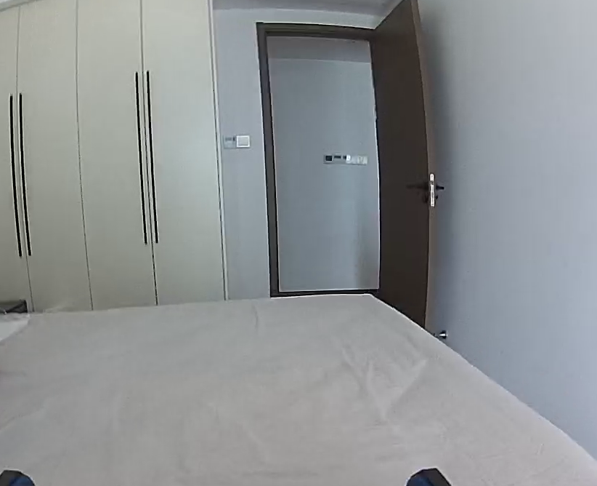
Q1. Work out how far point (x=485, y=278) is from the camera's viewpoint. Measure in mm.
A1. 2333

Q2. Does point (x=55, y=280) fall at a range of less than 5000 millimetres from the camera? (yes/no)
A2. Yes

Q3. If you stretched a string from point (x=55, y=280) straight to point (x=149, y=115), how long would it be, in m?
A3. 1.171

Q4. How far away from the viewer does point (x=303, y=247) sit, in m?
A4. 4.039

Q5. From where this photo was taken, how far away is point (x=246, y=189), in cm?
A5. 333.1

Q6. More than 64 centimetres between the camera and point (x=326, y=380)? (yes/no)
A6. Yes

